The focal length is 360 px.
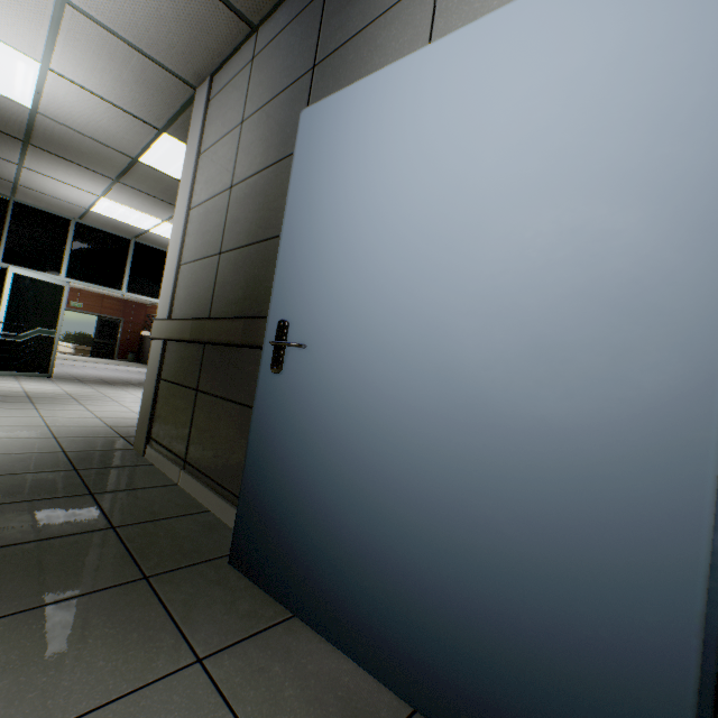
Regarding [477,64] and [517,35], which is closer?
[517,35]

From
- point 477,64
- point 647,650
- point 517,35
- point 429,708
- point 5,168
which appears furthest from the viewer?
point 5,168

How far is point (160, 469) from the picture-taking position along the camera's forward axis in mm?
2678

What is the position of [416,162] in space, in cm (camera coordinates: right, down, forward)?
(19, -66, 120)

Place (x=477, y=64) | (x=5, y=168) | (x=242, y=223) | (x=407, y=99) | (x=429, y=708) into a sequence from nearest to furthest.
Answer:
(x=429, y=708) < (x=477, y=64) < (x=407, y=99) < (x=242, y=223) < (x=5, y=168)

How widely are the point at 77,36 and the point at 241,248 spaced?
8.15 ft

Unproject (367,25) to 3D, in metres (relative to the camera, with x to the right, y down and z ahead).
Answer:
(0.04, -1.63, 1.76)

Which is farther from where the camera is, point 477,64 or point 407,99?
point 407,99

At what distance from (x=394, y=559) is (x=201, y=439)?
67.6 inches

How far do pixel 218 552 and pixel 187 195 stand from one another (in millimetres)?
2809

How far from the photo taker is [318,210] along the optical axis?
1.47m

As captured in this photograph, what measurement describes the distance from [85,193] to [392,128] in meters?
6.94

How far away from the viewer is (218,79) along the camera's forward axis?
3057 millimetres

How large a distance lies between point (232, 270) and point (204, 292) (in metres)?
0.41

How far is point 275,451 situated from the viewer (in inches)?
56.6

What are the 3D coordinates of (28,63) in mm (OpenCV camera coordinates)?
(-3011, -2694, 3271)

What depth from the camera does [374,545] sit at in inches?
43.4

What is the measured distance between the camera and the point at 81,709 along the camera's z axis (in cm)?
87

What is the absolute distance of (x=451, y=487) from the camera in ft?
3.22

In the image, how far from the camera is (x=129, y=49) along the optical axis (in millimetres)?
2959

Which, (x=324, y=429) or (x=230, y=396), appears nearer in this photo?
(x=324, y=429)

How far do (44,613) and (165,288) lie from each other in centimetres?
253

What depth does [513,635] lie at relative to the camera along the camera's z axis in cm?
84
